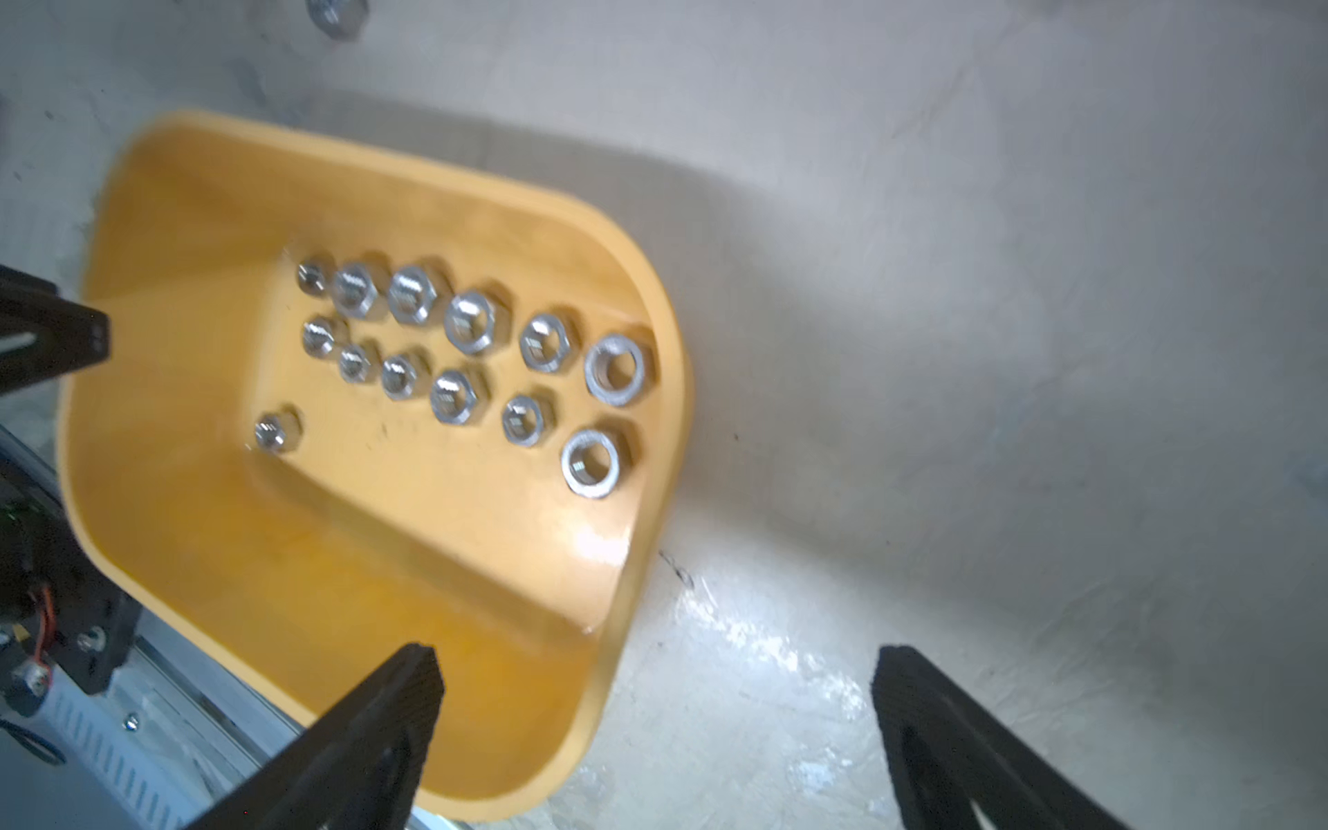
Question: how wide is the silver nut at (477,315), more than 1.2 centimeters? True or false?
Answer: true

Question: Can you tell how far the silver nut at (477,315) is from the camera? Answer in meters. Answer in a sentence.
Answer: Looking through the camera, the silver nut at (477,315) is about 0.205 meters away.

